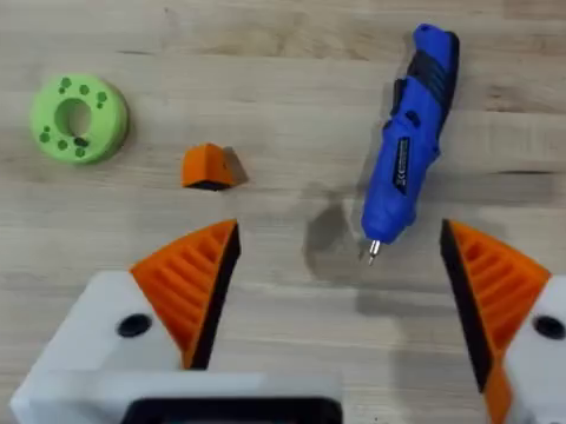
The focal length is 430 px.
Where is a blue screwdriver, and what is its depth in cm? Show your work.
Pixel: (408, 130)
Edge pixels: (384, 243), (440, 29)
Apparent size = sqrt((440 - 384)^2 + (243 - 29)^2) = 221 px
Actual size: about 20.1 cm
Depth = focal length * actual size / apparent size = 430 * 20.1 / 221 = 39.1 cm
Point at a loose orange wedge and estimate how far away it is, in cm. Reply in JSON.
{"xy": [209, 167], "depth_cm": 36.3}
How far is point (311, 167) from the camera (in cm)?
43.0
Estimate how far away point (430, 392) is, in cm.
42.8
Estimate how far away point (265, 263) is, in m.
0.43
